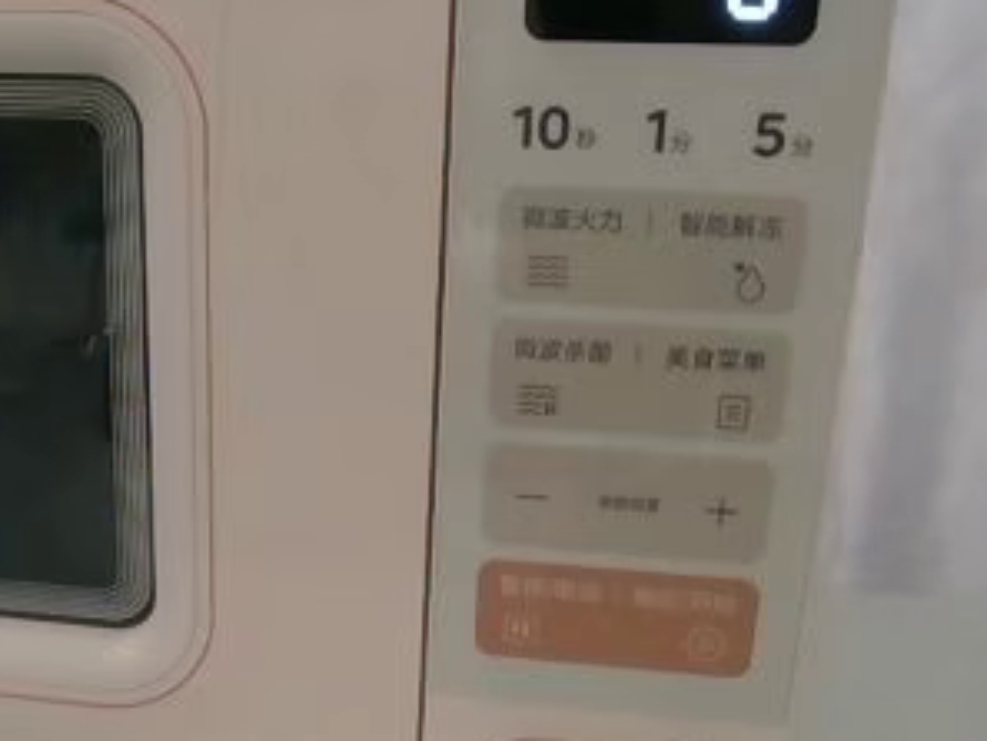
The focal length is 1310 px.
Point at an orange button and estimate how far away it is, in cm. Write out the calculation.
Pixel: (540, 609)
Endpoints: (480, 606), (755, 630)
Apparent span = sqrt((755 - 480)**2 + (630 - 606)**2) = 276 px
Physical span ~ 5.8 cm
Depth = focal length * physical span / apparent span = 1310 * 5.8 / 276 = 27.5 cm
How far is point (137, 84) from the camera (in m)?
0.262
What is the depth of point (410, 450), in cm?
27.5
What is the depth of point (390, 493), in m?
0.279
